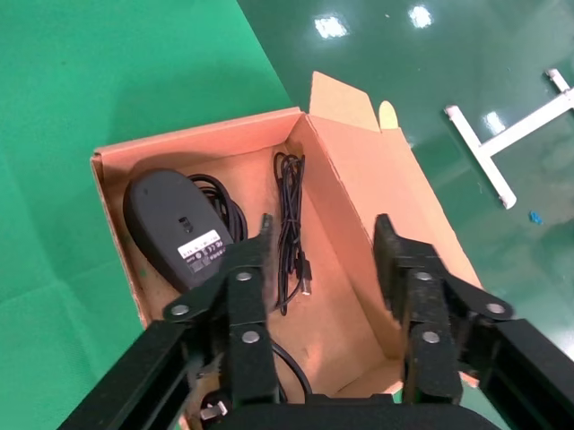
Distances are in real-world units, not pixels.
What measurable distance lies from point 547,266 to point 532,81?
108.8 cm

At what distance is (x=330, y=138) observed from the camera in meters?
0.362

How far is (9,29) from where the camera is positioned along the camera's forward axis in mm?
335

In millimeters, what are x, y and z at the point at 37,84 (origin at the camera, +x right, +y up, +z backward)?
(-205, 107, -327)

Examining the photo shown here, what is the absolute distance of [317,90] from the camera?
382mm

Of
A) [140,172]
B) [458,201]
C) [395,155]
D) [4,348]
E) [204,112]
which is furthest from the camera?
[458,201]

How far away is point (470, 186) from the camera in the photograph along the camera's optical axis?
147.7 cm

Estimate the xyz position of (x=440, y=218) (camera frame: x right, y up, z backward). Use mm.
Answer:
(192, -4, -481)

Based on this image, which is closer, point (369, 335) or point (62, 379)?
point (62, 379)

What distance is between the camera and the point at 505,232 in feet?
4.790

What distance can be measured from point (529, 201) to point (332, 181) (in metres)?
1.589

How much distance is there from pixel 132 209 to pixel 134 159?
0.146 feet

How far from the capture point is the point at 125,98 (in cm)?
35.3

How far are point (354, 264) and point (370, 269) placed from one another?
0.019m

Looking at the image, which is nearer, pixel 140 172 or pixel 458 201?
pixel 140 172

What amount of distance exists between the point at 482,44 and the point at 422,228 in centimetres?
195.4

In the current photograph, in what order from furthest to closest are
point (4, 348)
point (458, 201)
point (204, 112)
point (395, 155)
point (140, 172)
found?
1. point (458, 201)
2. point (395, 155)
3. point (204, 112)
4. point (140, 172)
5. point (4, 348)

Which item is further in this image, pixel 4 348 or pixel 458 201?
pixel 458 201

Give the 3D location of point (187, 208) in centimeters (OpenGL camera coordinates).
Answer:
(-7.1, 0.5, -28.4)

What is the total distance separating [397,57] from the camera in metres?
1.605

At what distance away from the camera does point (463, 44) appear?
187.9 centimetres

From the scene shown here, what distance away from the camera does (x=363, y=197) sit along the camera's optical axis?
0.354 m

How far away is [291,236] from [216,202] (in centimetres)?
7.3
